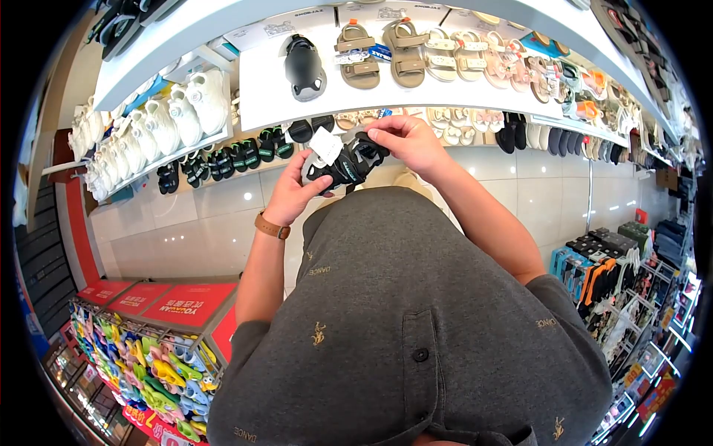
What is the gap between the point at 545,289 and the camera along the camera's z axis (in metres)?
0.225

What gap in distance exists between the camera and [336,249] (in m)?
0.285

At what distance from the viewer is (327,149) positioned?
14.09 inches

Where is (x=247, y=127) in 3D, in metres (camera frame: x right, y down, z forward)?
(-0.287, -0.245, 0.468)

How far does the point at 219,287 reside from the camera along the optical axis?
1.351 m

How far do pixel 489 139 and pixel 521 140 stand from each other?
0.211 m

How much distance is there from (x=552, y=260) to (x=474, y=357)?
7.941 feet

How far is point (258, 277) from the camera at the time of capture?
1.177ft

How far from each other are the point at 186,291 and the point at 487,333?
6.037 feet

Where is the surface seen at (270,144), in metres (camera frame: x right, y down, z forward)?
(-0.470, -0.409, 1.009)

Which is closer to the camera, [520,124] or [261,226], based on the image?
[261,226]

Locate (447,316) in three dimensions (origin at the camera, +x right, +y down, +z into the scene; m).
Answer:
(0.072, 0.078, 0.179)

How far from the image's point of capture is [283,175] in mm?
376

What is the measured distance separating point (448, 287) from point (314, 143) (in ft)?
1.055

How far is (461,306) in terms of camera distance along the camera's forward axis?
0.185 metres

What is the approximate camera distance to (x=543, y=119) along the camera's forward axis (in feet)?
2.148

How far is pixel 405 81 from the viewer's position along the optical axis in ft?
1.395

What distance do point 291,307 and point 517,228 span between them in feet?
1.103

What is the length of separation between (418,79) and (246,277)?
0.547 meters
